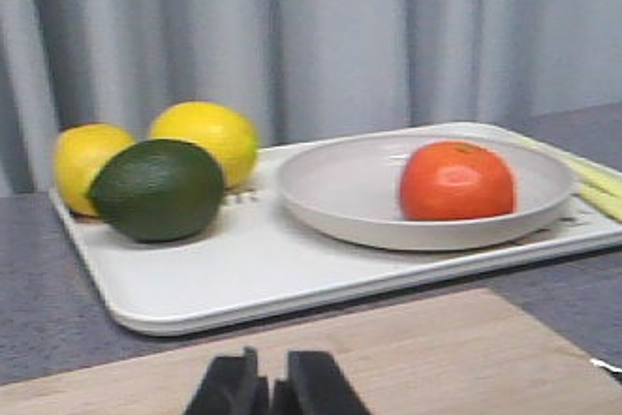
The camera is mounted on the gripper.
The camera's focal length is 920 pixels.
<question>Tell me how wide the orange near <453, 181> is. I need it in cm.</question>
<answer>6.6 centimeters</answer>
